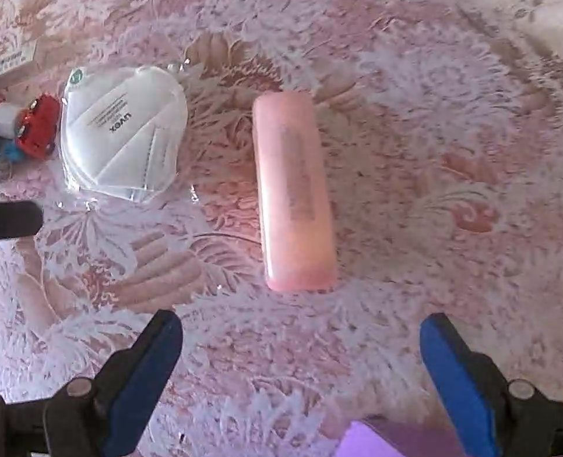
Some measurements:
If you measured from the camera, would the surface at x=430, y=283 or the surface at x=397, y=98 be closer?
the surface at x=430, y=283
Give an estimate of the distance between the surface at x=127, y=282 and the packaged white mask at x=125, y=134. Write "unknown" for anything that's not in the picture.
0.101 meters
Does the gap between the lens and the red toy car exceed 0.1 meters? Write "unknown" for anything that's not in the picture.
yes
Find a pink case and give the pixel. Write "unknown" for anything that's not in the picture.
x=294, y=192
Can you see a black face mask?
no
